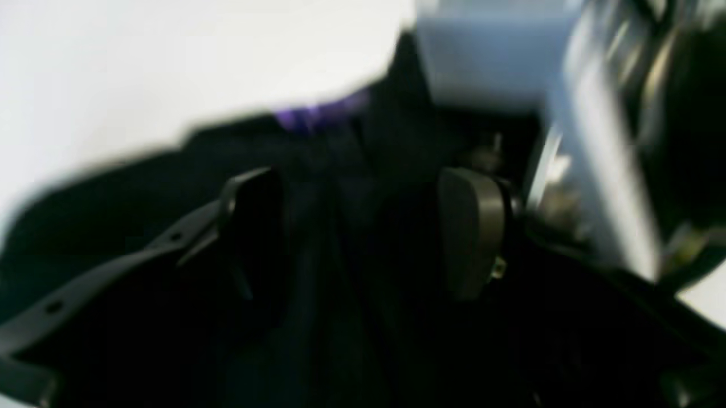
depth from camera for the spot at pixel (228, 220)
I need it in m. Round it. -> The spot at pixel (228, 220) sits about 0.08 metres away.
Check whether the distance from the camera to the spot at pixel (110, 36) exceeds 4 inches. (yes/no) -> yes
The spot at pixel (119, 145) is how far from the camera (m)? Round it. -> Approximately 0.21 metres.
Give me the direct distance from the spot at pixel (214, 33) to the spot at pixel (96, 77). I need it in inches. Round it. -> I'd say 4 inches.
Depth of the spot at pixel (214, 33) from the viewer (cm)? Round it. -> The camera is 23 centimetres from the spot at pixel (214, 33).
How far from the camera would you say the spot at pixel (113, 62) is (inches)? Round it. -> Looks like 9 inches.
